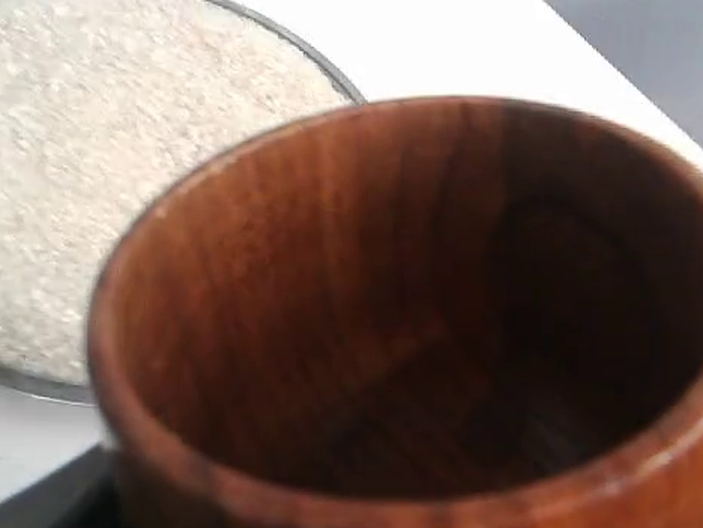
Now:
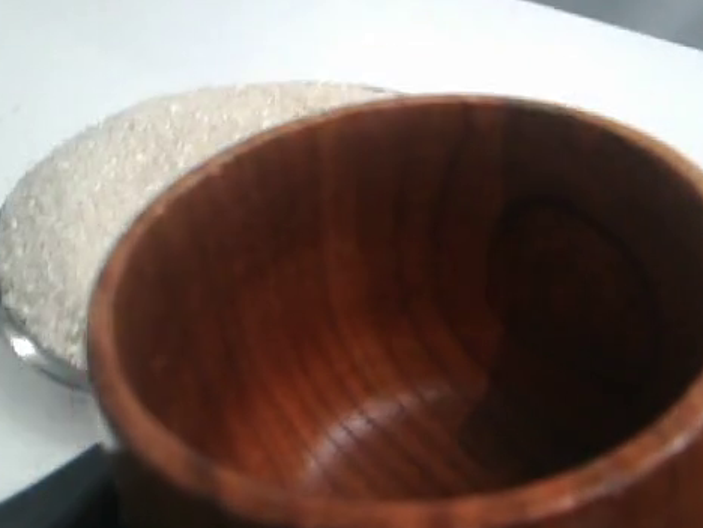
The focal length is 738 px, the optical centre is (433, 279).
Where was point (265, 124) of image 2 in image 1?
[160, 55]
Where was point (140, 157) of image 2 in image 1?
[10, 68]
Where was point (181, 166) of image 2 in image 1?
[53, 88]
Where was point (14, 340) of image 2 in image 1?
out of view
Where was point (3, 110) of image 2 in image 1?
out of view
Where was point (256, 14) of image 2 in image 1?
out of view
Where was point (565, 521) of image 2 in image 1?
on the gripper
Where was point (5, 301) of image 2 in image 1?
out of view
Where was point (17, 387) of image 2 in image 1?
out of view
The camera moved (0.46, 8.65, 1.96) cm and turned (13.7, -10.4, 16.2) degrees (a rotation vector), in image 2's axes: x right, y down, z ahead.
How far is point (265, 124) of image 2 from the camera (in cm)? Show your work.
Same point in image 1: (160, 55)
Lens distortion: small
Without the rotation = (160, 55) rotated by (-13.7, 10.4, -16.2) degrees = (286, 302)
Shift in y = 302 - 124 = 178 px
Pixels from centre = 302 - 279 = 23 px
Depth = (focal length * move down - pixels from centre * move ahead) / shift = (738 * 8.65 - 23 * 1.96) / 178 = (6383.7 - 45.08) / 178 = 6338.62 / 178 = 35.6 cm
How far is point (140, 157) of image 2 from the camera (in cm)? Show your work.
Same point in image 1: (10, 68)
Lens distortion: small
Without the rotation = (10, 68) rotated by (-13.7, 10.4, -16.2) degrees = (165, 352)
Shift in y = 352 - 157 = 195 px
Pixels from centre = 352 - 279 = 73 px
Depth = (focal length * move down - pixels from centre * move ahead) / shift = (738 * 8.65 - 73 * 1.96) / 195 = (6383.7 - 143.08) / 195 = 6240.62 / 195 = 32.0 cm
